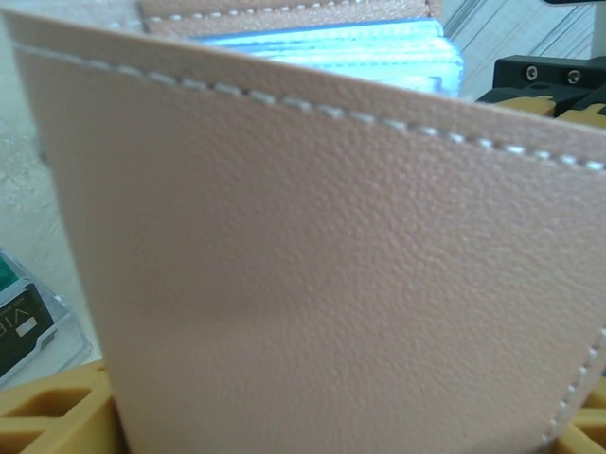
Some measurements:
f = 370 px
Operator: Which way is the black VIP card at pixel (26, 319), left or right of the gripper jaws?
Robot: It's left for the black VIP card at pixel (26, 319).
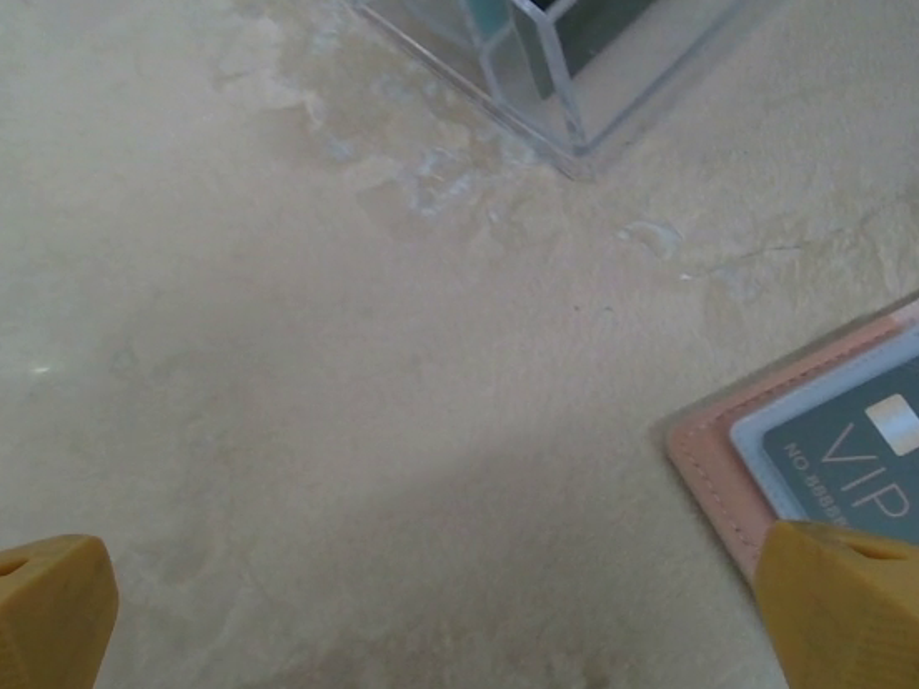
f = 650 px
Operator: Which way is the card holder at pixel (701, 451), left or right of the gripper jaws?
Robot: It's right for the card holder at pixel (701, 451).
